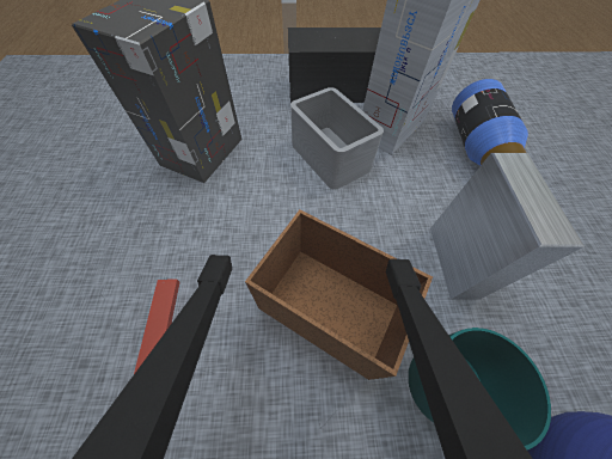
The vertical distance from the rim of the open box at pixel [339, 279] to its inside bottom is 1.9 inches.
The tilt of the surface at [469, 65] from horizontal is 0 deg.
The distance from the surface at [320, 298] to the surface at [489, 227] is 4.1 inches.
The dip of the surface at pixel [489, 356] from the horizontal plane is 87 deg.
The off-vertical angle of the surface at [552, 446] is 11 deg.
